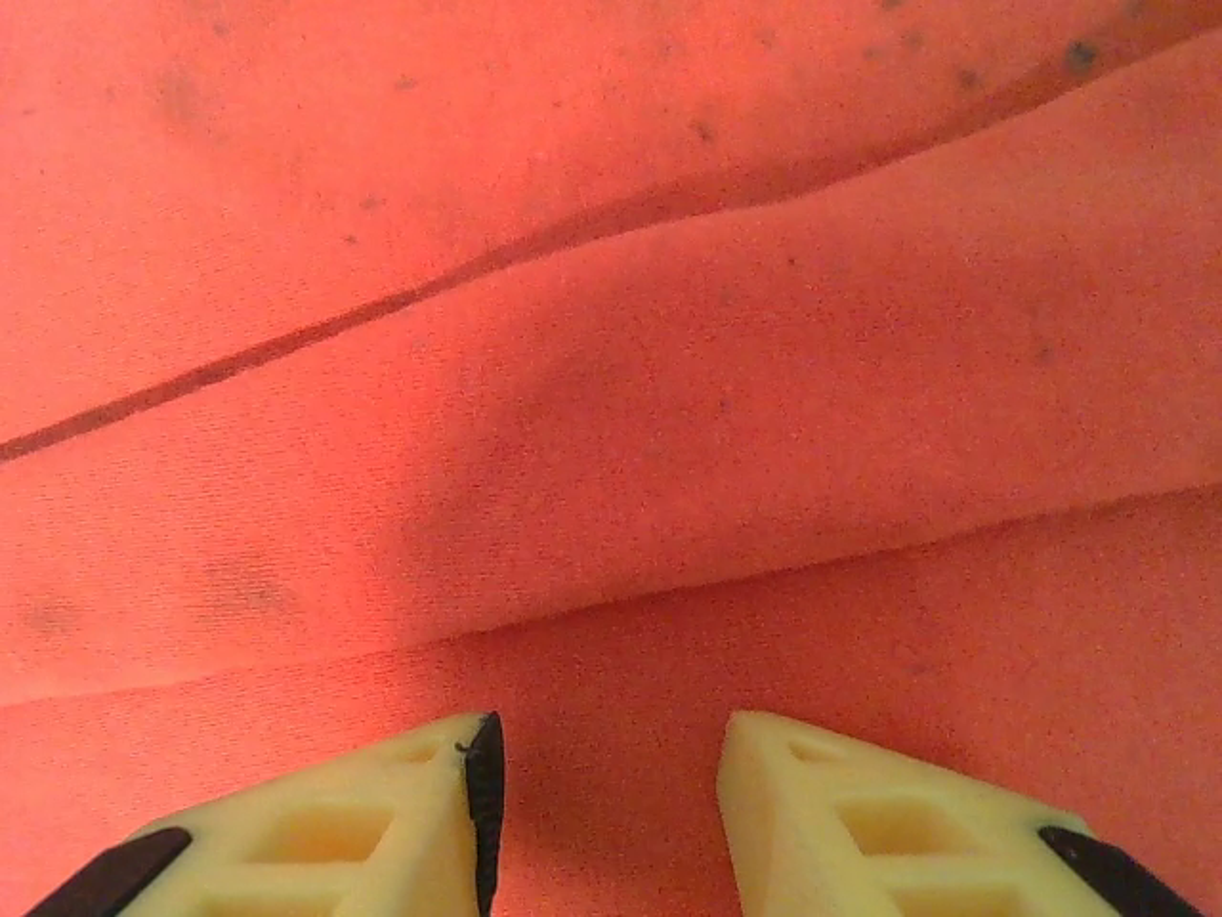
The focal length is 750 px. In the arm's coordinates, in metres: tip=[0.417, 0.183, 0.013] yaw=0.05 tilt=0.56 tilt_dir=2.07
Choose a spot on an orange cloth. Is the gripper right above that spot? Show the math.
Orange cloth: at (795, 287)
Spot straight below the gripper: (623, 741)
Offset right in the image: about 0.023 m
Offset up in the image: about 0.057 m
Image right, in the arm's axes = (cos(yaw), sin(yaw)) = (cos(0.05), sin(0.05)) = (0.999, 0.050)
Image up, in the arm's axes = (-sin(yaw), cos(yaw)) = (-0.050, 0.999)
Move = offset right * image right + offset up * image up = 0.023 * (0.999, 0.050) + 0.057 * (-0.050, 0.999) = (0.020, 0.058) m
New position = tip + move = (0.417, 0.183) + (0.020, 0.058) = (0.437, 0.241) m
Distance to move = sqrt(0.020^2 + 0.058^2) = 0.061 m
Lined up (within 0.02 m)? 0.061 >= 0.02, so no
